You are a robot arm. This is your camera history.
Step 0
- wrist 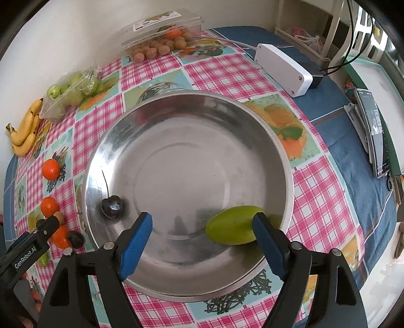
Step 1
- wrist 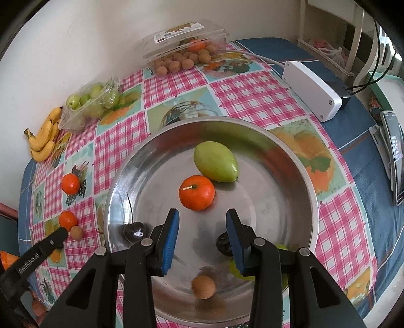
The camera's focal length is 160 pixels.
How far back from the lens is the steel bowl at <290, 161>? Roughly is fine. Around 138 mm.
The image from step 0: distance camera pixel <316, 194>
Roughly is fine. Around 150 mm.
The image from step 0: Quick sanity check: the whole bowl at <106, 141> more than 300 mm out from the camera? Nope.
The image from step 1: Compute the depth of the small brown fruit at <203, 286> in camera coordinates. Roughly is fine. Around 118 mm.
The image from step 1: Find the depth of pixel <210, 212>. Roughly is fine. Around 167 mm.
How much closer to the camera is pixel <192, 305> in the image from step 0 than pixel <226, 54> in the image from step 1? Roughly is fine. 153 mm.
